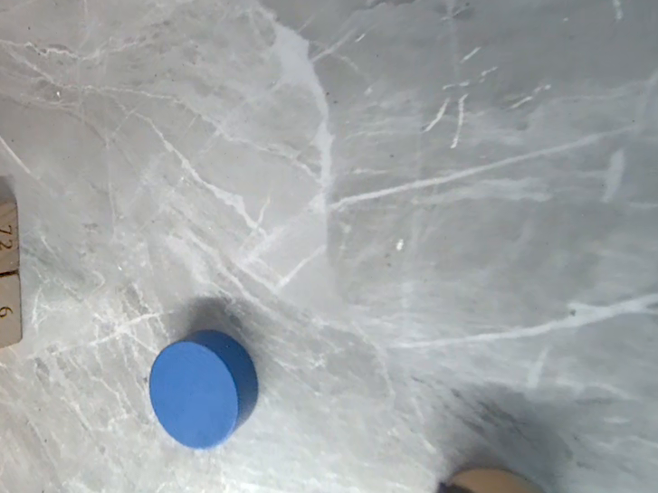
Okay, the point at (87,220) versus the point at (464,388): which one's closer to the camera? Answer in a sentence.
It looks like the point at (464,388) is nearer.
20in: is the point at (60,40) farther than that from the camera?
No
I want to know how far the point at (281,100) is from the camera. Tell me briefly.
Roughly 7.2in.
